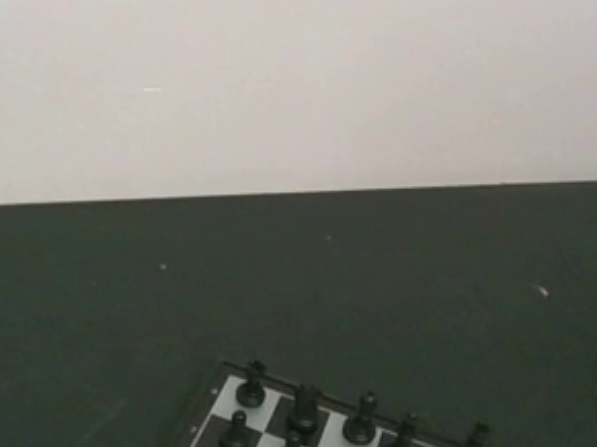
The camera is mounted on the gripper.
Operator: I'm trying to tell which is farther from the camera, the spot at (x=337, y=441) or the spot at (x=530, y=23).
Robot: spot at (x=530, y=23)
Operator: hey which is further back, the spot at (x=378, y=35) or the spot at (x=111, y=294)
Robot: spot at (x=378, y=35)
Operator: I want to know how far the spot at (x=200, y=249) is from the camera. (in cm)
Robot: 59.9
Operator: How far is it from the spot at (x=111, y=294) over to the spot at (x=134, y=101), in cm?
Robot: 15.7
Operator: Give me the depth of the spot at (x=134, y=101). (in cm)
Robot: 61.4
Operator: What is the distance between the camera and the spot at (x=99, y=17), in cm?
Robot: 56.7
Operator: Let me check the distance from the spot at (x=200, y=249) to the spot at (x=337, y=441). (in cm)
Robot: 20.5
